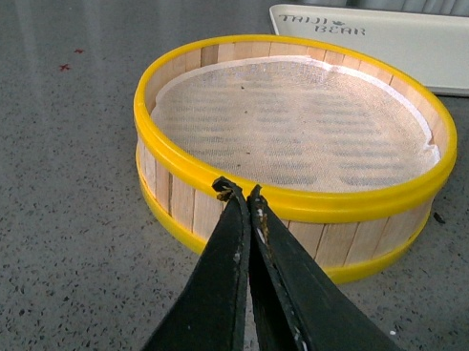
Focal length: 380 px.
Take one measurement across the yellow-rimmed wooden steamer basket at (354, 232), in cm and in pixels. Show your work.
Physical size: about 17.9 cm
Opposite edges: (134, 120), (441, 186)
Size in pixels = sqrt((441 - 134)^2 + (186 - 120)^2) = 314 px
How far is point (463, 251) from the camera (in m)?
0.243
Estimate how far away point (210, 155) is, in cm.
26.4
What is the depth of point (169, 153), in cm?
21.0
